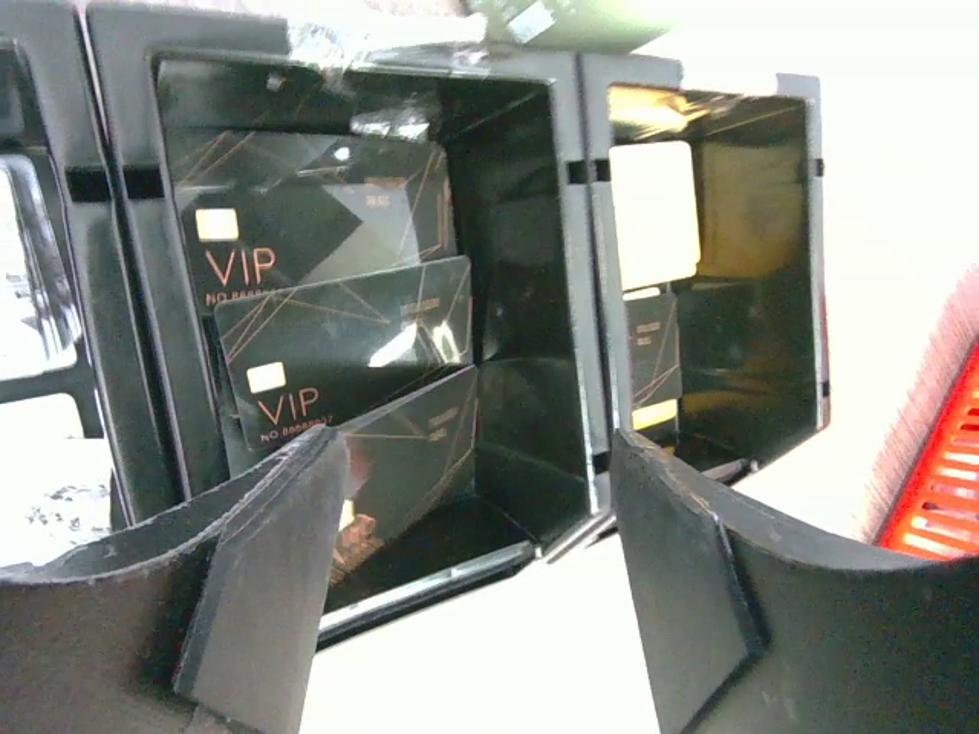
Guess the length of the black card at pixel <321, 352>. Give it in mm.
83 millimeters.

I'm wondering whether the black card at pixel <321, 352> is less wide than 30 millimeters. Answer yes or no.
No.

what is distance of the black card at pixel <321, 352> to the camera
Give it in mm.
Looks like 195 millimeters.

